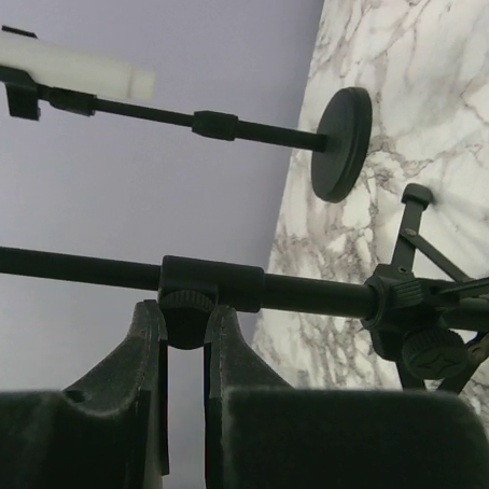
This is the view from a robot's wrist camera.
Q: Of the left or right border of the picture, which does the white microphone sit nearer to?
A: left
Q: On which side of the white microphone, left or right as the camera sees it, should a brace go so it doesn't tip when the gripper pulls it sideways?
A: right
